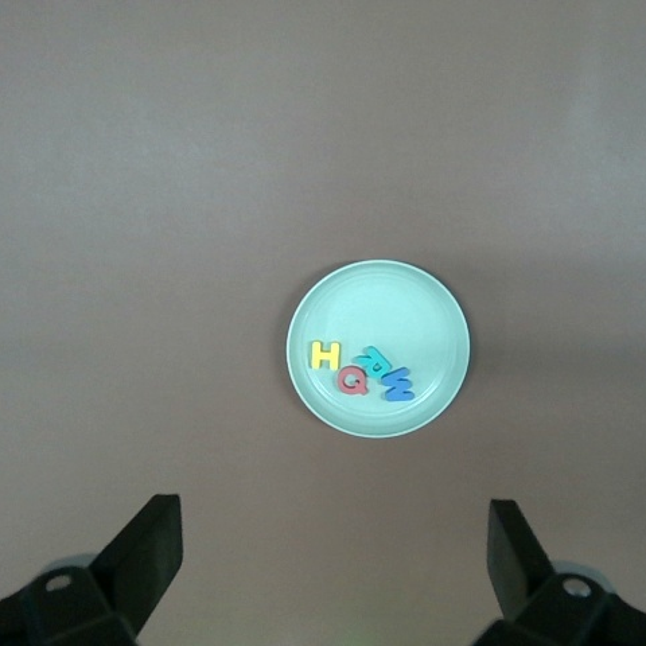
Align with the green plate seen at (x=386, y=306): left or right? Answer: right
Please tell me how far I should go up or down in the end effector's frame to center on the green plate. In inches, please. Answer: 2.0 up
Tell me how much farther the gripper must advance to line up with the green plate. In inches, please. Leave out the unit. Answer: 16.6
